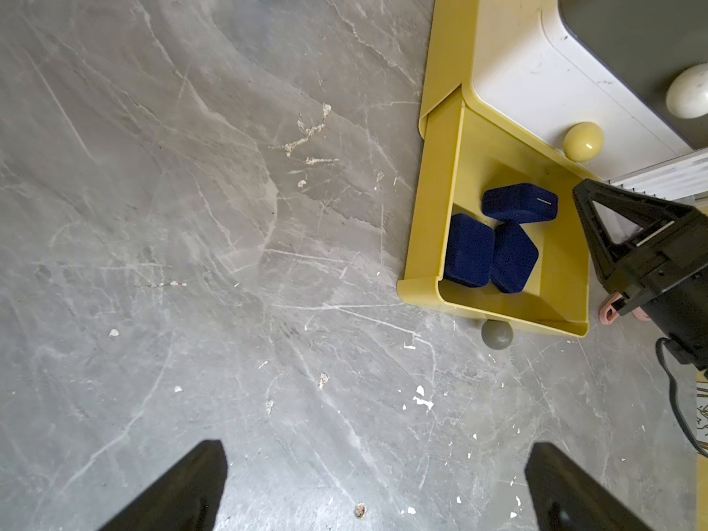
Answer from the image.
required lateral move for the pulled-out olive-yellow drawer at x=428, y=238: Right
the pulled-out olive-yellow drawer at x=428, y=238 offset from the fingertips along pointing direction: 19 centimetres
